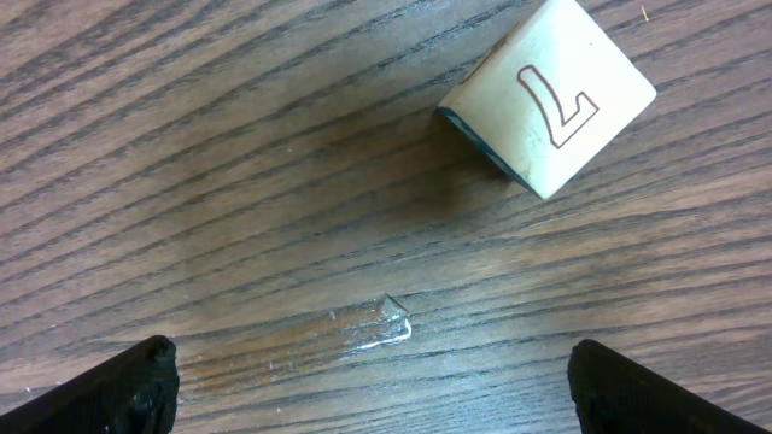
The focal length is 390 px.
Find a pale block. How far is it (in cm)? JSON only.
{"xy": [553, 92], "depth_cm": 7.8}
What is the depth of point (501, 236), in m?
0.12
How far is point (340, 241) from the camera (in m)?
0.12
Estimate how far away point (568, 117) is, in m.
0.08
